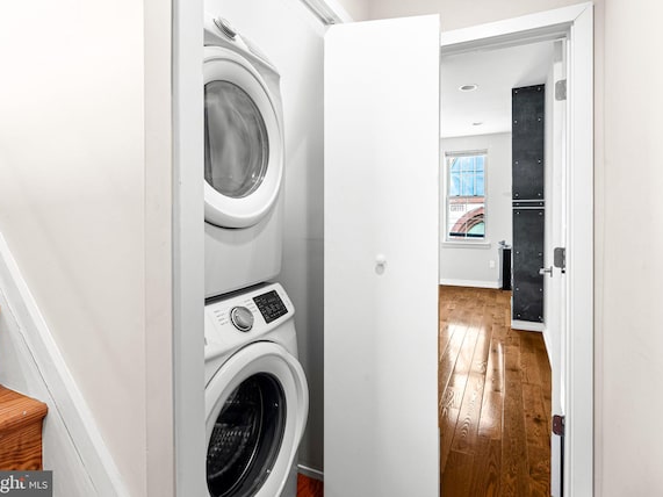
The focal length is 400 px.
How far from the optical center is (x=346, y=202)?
5.19 feet

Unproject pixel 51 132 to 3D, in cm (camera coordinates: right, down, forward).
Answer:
(-58, -24, 84)

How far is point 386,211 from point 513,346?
2813mm

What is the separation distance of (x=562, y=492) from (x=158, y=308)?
5.92 ft

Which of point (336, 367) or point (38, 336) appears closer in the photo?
point (38, 336)

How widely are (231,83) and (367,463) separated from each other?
147 cm

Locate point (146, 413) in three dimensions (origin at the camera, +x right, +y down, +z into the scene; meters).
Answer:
(-0.32, 0.29, 0.70)

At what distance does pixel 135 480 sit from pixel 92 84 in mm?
726

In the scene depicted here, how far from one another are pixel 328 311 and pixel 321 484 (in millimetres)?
855

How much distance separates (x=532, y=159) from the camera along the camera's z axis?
4.03 meters

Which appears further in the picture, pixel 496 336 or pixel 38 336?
pixel 496 336

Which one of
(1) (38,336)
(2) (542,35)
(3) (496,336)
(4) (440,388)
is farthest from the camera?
(3) (496,336)

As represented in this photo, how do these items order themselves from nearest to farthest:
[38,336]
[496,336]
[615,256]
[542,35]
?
[38,336]
[615,256]
[542,35]
[496,336]

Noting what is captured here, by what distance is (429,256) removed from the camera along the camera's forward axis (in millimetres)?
1472

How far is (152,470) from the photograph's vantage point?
2.36 feet

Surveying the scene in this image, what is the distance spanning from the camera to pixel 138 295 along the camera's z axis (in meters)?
0.69

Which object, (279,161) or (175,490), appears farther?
(279,161)

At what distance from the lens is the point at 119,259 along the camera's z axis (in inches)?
28.3

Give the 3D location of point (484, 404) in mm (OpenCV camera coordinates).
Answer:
(985, 1002, 2517)

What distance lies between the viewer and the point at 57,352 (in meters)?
0.82

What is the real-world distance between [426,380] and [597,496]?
79 cm

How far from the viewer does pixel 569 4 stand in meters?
1.52

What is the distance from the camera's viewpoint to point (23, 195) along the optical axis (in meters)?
0.90
